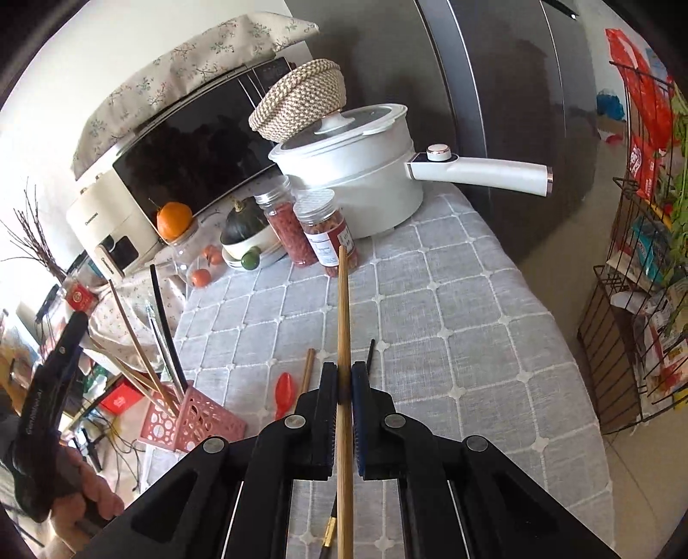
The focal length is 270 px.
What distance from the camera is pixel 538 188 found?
0.807 feet

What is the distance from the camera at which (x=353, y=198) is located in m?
0.355

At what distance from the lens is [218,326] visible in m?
0.421

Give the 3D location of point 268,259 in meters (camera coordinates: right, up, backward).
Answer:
(-0.138, 0.077, -0.454)

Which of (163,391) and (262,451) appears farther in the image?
(163,391)

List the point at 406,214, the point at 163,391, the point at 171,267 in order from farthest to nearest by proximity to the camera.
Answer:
1. the point at 171,267
2. the point at 406,214
3. the point at 163,391

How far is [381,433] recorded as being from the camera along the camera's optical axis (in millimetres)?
71

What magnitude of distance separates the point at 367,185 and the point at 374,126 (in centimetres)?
8.7

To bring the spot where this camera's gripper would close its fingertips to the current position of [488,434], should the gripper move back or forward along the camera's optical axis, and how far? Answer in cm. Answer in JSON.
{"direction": "forward", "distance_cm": 6.3}

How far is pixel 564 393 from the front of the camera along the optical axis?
7.00 inches

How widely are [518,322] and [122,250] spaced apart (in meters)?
0.840

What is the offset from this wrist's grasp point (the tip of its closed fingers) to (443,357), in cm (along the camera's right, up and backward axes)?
(10.0, -2.1, -13.1)

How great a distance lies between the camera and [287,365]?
1.062 feet

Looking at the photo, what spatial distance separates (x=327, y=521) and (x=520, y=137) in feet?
2.265

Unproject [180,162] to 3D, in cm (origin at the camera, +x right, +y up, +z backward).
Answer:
(-35.9, 30.6, -43.5)

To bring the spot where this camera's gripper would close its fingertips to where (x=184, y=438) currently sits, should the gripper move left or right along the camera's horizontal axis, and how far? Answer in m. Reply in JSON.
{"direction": "left", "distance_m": 0.153}

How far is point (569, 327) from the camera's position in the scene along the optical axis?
0.477 meters

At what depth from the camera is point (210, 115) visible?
40.2 centimetres

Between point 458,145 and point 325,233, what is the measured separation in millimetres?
344

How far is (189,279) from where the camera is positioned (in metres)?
0.521

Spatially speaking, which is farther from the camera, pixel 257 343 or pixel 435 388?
pixel 257 343

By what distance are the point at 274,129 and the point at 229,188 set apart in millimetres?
252

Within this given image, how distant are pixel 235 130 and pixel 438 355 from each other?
0.582 m

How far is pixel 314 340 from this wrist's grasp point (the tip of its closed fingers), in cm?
21.0

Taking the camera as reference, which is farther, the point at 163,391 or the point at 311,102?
the point at 311,102

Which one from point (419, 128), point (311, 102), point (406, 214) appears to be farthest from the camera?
point (419, 128)

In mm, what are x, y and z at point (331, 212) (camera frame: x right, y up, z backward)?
(-18, 113, -320)
